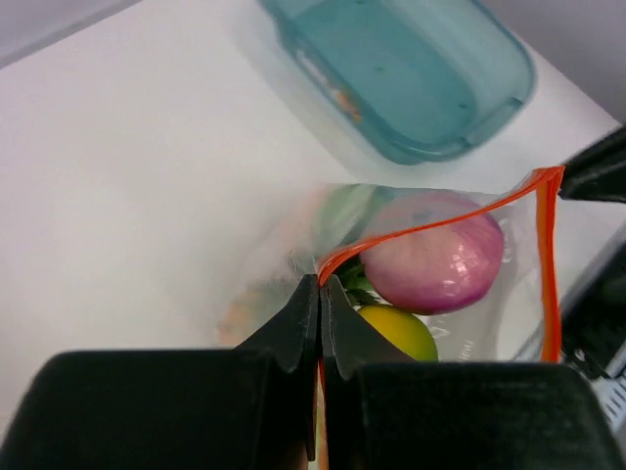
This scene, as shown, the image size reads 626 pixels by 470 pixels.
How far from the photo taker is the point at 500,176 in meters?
0.53

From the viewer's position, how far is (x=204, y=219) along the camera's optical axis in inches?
18.16

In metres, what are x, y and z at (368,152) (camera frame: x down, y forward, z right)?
(-0.113, 0.516, 0.068)

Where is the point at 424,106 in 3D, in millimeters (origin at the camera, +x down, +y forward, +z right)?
(-188, 553, 155)

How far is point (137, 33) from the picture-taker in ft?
1.77

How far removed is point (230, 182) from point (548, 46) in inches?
22.14

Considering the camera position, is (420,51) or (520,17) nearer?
(420,51)

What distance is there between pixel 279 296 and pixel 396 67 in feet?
1.26

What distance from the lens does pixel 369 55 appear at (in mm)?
572

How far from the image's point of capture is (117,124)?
0.49 m

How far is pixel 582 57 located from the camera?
0.60m

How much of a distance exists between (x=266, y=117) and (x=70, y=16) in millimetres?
314

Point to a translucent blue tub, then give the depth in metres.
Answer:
[411, 69], 0.572 metres

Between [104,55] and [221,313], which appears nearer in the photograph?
[221,313]

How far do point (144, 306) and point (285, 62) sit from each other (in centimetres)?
38.2

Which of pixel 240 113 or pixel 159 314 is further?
pixel 240 113

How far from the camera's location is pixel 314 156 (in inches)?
19.92

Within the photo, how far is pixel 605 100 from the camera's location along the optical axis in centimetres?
60.2

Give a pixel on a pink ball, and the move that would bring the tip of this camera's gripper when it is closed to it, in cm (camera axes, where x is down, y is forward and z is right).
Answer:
[435, 262], offset (-0.6, 4.0, 5.7)
